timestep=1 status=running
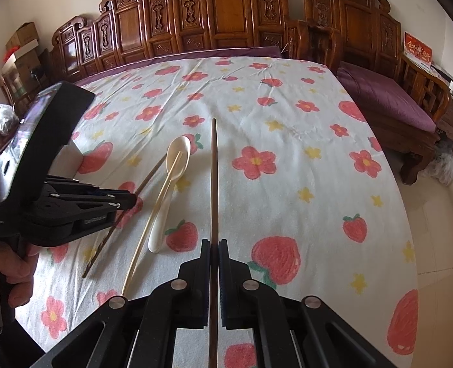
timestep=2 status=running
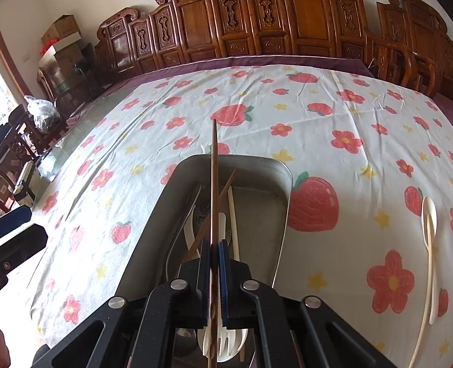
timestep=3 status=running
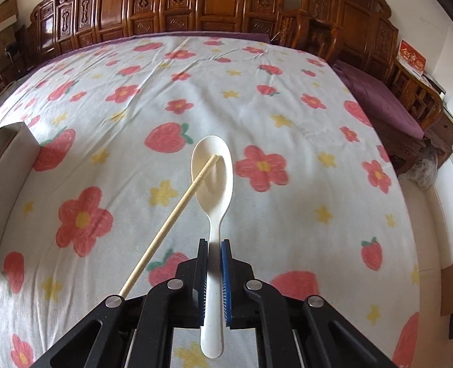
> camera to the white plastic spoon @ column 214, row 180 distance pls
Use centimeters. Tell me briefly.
14.8 cm or so.
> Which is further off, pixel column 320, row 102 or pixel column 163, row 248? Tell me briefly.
Pixel column 320, row 102 is further away.
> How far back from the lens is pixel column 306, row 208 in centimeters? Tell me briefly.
It's about 17.2 cm away.
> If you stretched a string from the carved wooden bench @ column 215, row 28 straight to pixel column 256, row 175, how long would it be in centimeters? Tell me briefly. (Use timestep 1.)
117.9 cm or so.
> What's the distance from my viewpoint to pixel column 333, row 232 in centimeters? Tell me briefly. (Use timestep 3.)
16.1 cm or so.
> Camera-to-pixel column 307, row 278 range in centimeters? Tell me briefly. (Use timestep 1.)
Maybe 15.9 cm.
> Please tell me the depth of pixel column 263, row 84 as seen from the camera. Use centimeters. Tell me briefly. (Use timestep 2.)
Pixel column 263, row 84 sits about 42.9 cm away.
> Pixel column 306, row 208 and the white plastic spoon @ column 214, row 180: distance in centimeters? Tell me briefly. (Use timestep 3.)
Around 9.0 cm.
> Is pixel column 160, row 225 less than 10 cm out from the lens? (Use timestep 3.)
no
